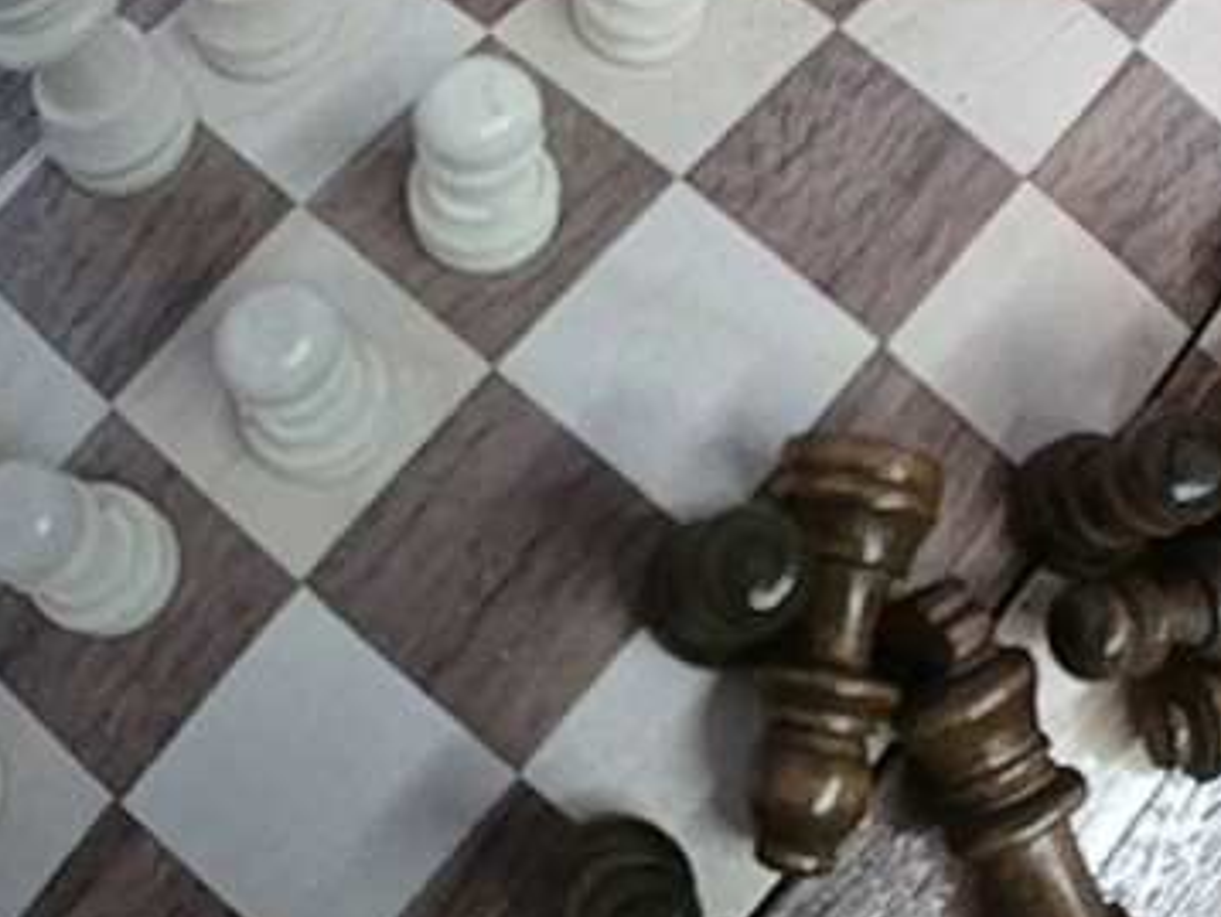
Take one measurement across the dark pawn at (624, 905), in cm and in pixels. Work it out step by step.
True size ≈ 1.1 cm
Edges: (564, 905), (697, 905)
Size in the image = 697 - 564 = 133 px
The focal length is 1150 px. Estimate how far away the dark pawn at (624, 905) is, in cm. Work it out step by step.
Distance = focal length * true size / size in the image = 1150 * 1.1 / 133 = 9.5 cm
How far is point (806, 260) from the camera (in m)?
0.125
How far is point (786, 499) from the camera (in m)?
0.110
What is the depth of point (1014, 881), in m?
0.109
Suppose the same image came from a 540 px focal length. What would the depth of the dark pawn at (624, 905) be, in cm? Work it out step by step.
Distance = focal length * true size / size in the image = 540 * 1.1 / 133 = 4.5 cm
